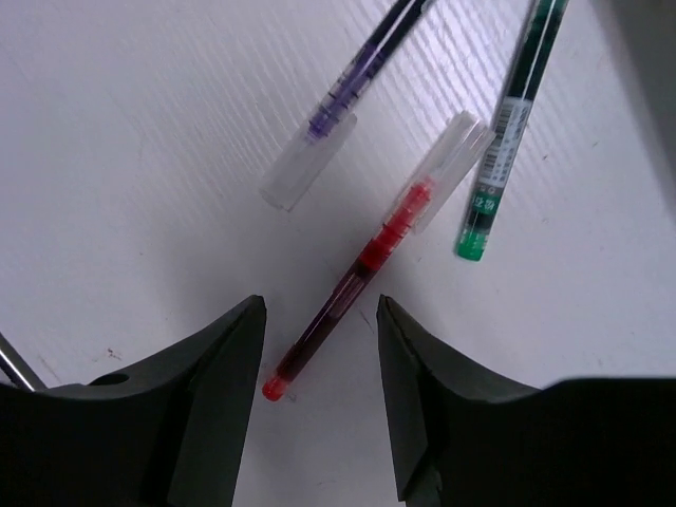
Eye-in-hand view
How far away does the dark purple pen at [354, 74] sit from the point where this was shot? Use a full sentence.
In this image, the depth of the dark purple pen at [354, 74] is roughly 0.148 metres.
For the point at [392, 37] and the red pen at [349, 290], which is farther from the camera? Use a full sentence.
Of the two, the point at [392, 37] and the red pen at [349, 290], the farther is the red pen at [349, 290].
What's the camera's distance to the green-tipped pen at [507, 138]? Use a full sentence.
The z-distance from the camera to the green-tipped pen at [507, 138] is 0.144 metres.
camera to the point at [412, 212] longer than camera to the point at [104, 388]?
Yes
Q: distance between the dark purple pen at [354, 74] and the red pen at [349, 290]? Use a full sentence.
The distance of the dark purple pen at [354, 74] from the red pen at [349, 290] is about 0.082 metres.
Measure the straight-line distance from the green-tipped pen at [507, 138] to the point at [227, 195]. Use a full sentence.
From the green-tipped pen at [507, 138] to the point at [227, 195] it is 0.108 metres.
Distance from the point at [168, 59] to the point at [367, 483]? Use a full sentence.
The estimated distance from the point at [168, 59] to the point at [367, 483] is 0.205 metres.
